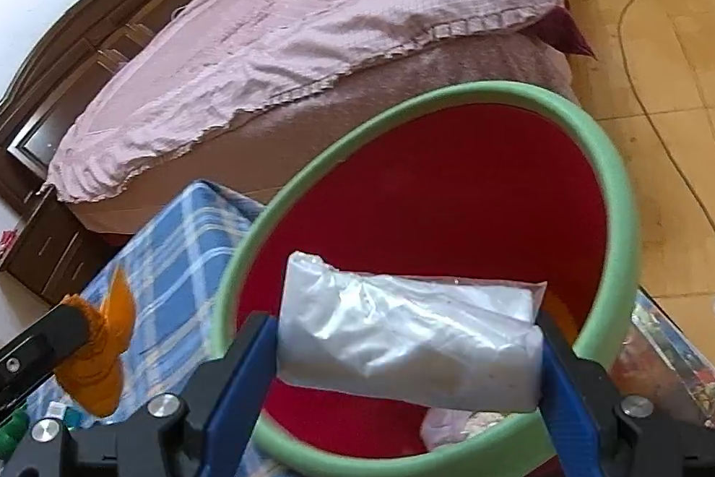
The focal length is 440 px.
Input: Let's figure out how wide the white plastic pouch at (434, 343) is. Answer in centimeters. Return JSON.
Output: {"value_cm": 3.2}
